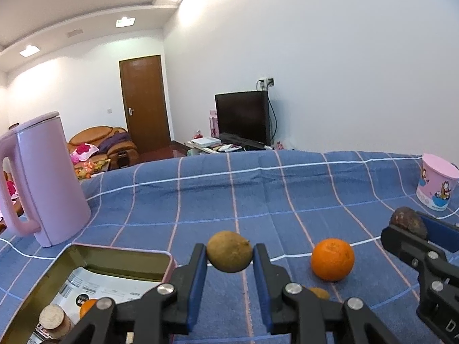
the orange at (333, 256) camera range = 17.4 cm
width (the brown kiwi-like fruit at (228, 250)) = 2.7 cm
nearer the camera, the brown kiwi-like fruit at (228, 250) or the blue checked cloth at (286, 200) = the brown kiwi-like fruit
